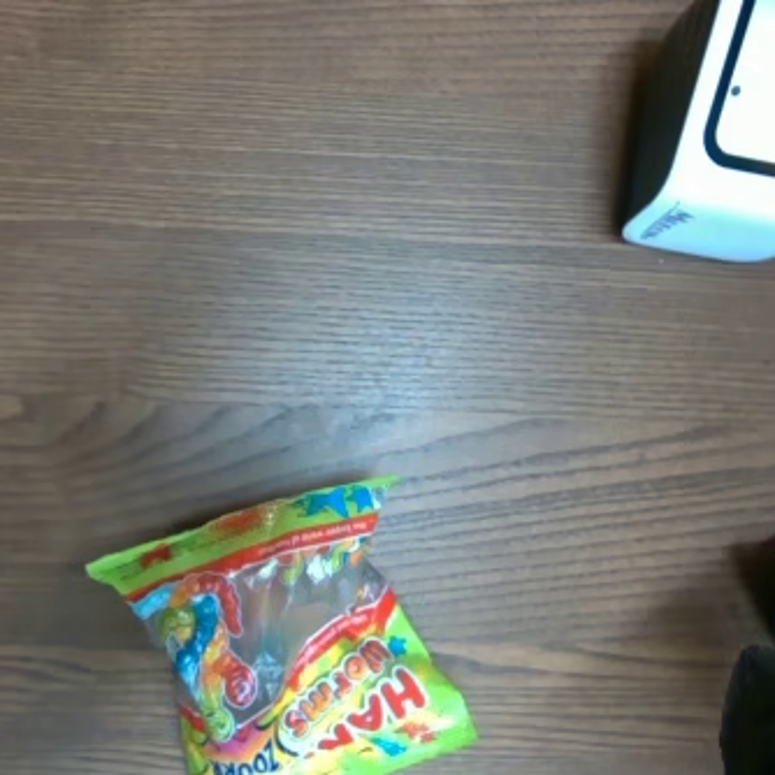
Question: Teleop here — fingers closer to the gummy bag located at (316, 697) or the white barcode scanner located at (769, 73)?
Answer: The gummy bag.

